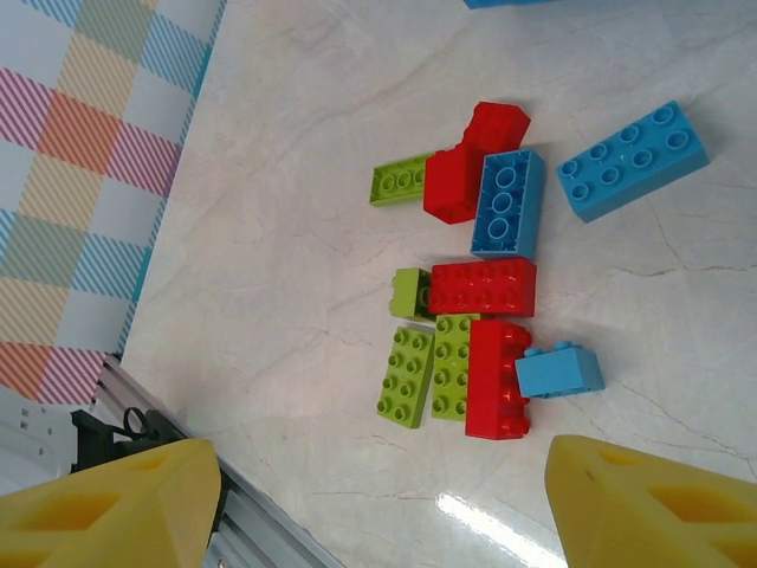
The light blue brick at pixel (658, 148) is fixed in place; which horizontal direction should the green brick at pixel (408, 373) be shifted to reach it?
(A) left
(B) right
(B)
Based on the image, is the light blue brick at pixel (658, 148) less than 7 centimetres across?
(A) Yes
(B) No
(A)
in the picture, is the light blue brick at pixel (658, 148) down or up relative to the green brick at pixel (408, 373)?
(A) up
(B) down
(A)
